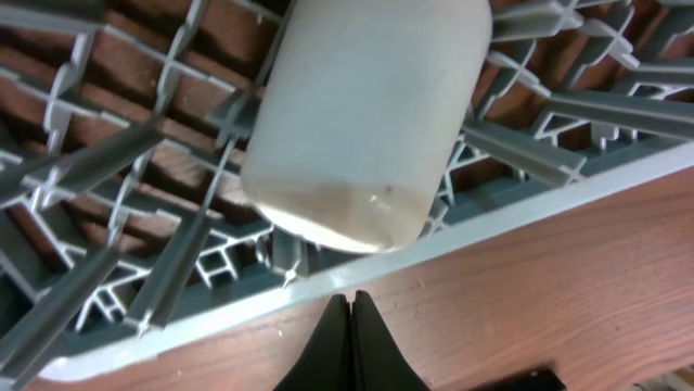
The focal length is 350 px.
<question>How far back from the lens is the white cup at [363, 121] in inches? Not visible? Then just say 'None'.</question>
<answer>4.2 inches.</answer>
